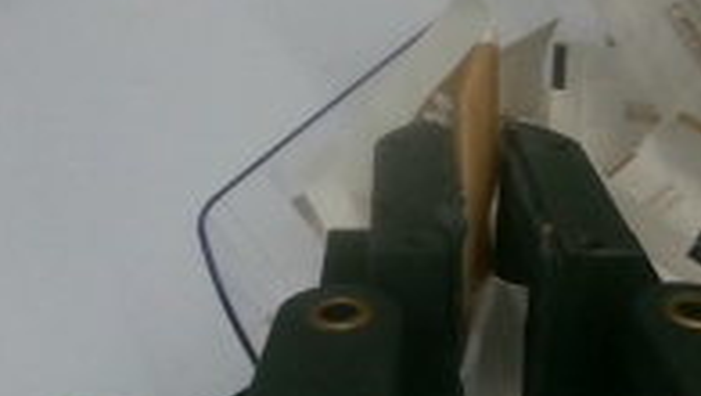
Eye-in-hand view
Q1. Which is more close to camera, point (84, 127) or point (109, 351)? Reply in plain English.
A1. Looking at point (84, 127) and point (109, 351), the camera sits closer to point (109, 351).

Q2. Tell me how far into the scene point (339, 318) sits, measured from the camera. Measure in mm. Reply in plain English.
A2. Judging by eye, point (339, 318) is 74 mm from the camera.

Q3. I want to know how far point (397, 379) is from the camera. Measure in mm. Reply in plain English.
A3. The distance from the camera to point (397, 379) is 64 mm.

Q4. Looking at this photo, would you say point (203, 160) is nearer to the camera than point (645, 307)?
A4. No.

